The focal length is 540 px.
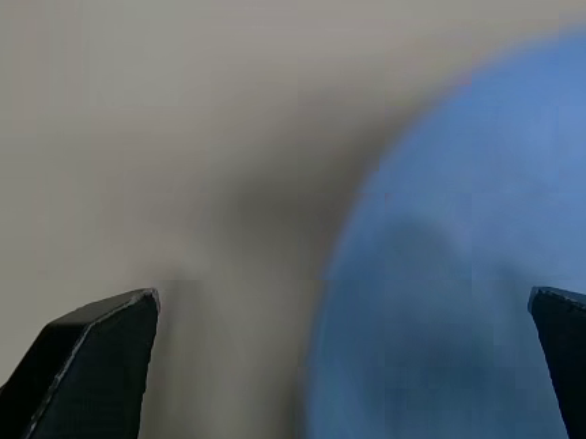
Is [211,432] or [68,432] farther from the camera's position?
[211,432]

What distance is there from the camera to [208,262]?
4.44 inches

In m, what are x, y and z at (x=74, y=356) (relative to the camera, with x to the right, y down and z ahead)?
(-0.029, 0.018, 0.069)

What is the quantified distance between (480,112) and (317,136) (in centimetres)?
3.9

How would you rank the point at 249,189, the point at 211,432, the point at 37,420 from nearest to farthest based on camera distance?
1. the point at 37,420
2. the point at 211,432
3. the point at 249,189

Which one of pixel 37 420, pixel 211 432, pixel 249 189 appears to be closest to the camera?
pixel 37 420

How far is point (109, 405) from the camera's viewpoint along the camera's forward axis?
0.251ft

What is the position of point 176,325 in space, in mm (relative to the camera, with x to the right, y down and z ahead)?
(-23, 21, 105)

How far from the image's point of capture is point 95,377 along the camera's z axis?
73mm

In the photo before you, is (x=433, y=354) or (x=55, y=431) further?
(x=433, y=354)

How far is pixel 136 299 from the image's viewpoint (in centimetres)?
8.9

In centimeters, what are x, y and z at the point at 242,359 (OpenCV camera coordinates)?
(-1.0, 2.7, 10.1)

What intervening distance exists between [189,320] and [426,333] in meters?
0.048

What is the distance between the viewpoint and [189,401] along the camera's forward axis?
0.098 meters

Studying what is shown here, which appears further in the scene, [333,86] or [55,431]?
[333,86]

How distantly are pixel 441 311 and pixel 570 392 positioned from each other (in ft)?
0.101

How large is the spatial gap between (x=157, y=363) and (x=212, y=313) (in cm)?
1.4

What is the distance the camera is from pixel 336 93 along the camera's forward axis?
0.138 meters

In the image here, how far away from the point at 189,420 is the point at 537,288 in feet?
0.232

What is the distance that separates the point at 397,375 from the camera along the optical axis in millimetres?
105

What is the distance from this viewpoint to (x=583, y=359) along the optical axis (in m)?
0.083

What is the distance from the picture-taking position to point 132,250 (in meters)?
0.116

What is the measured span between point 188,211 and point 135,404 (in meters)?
0.048
